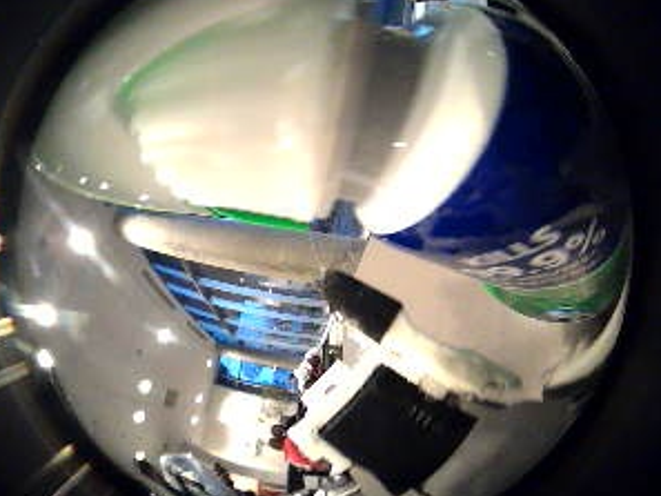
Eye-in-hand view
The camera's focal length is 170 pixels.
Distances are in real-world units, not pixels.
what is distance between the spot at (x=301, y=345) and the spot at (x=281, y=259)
About 4.67 metres, straight-line.
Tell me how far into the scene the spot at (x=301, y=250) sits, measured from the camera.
Its depth is about 1.66 metres.
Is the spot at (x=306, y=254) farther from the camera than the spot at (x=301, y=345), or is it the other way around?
The spot at (x=301, y=345) is the more distant one.
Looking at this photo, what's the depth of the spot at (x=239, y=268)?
It's roughly 1.72 metres from the lens.
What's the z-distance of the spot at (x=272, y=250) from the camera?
It's about 1.63 metres away.
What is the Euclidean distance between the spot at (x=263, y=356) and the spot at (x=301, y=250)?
Roughly 5.93 metres in a straight line.
